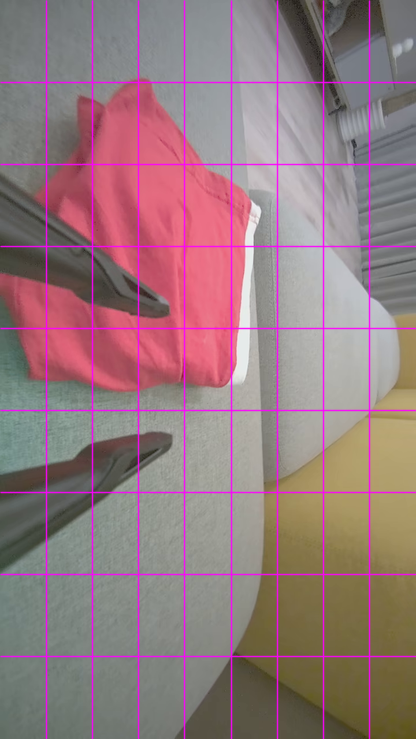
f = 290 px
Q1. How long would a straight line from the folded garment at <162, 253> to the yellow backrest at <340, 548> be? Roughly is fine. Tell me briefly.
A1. Around 499 millimeters, point to point.

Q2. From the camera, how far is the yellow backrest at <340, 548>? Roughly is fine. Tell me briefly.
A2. 425 millimeters or so.

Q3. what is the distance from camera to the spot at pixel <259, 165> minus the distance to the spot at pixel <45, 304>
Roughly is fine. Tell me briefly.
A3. The spot at pixel <259, 165> sits 1095 millimeters further back.

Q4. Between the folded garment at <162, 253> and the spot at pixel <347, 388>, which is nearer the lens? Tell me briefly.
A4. The nearer one is the folded garment at <162, 253>.

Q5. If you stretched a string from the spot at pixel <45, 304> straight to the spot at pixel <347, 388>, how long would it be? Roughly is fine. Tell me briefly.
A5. I get 791 millimeters.

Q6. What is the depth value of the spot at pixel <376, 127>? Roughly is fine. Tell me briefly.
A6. Roughly 2397 millimeters.

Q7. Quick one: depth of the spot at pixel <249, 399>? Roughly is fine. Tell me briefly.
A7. Looks like 325 millimeters.

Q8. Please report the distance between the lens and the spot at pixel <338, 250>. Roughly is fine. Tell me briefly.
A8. I'd say 2289 millimeters.

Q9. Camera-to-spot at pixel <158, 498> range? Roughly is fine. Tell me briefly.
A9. About 208 millimeters.

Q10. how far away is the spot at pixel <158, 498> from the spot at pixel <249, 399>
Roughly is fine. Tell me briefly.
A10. That's roughly 162 millimeters.

